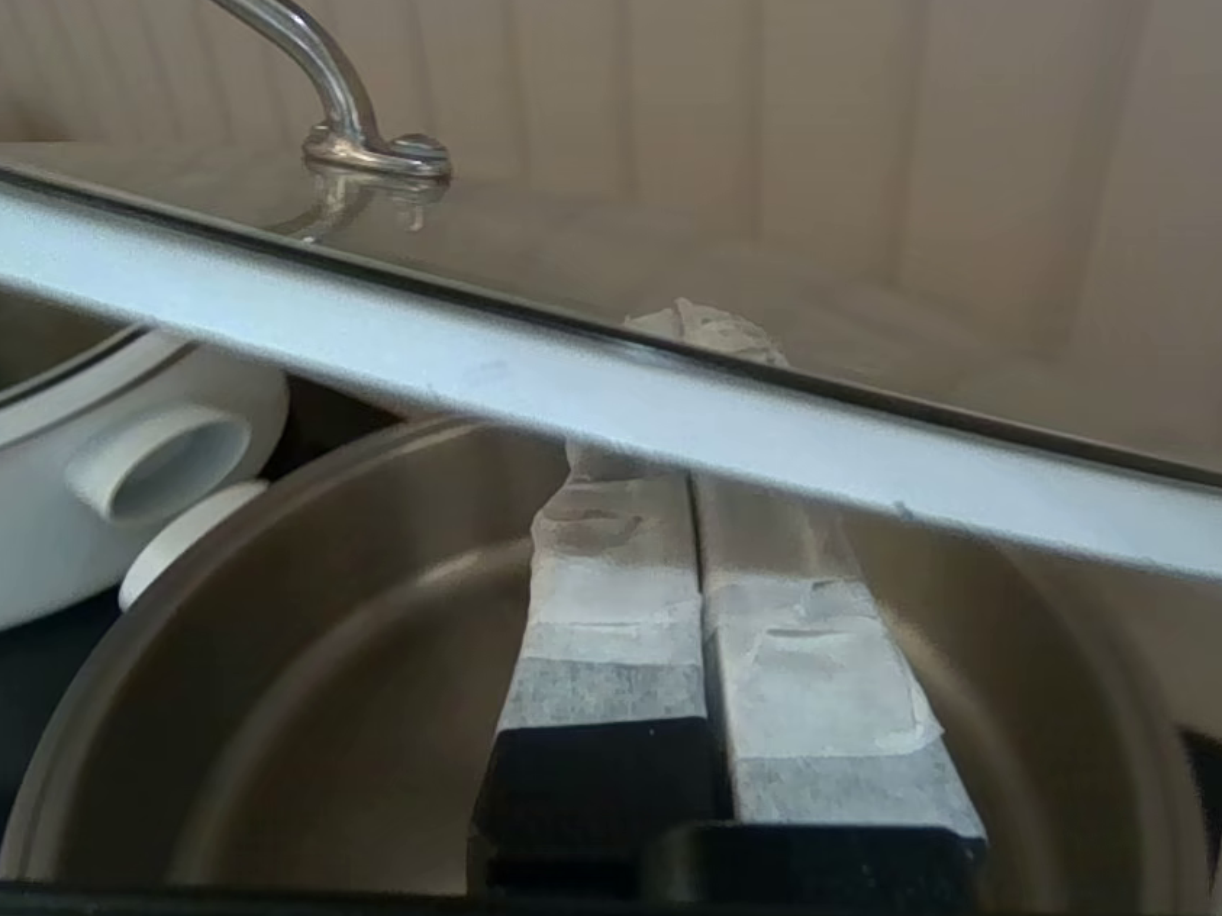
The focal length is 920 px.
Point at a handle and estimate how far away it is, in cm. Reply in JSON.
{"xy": [154, 464], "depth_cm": 45.8}
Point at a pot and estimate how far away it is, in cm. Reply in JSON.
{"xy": [347, 599], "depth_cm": 35.1}
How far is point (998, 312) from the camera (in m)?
0.435
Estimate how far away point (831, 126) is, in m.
0.432
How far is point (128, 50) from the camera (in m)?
0.715
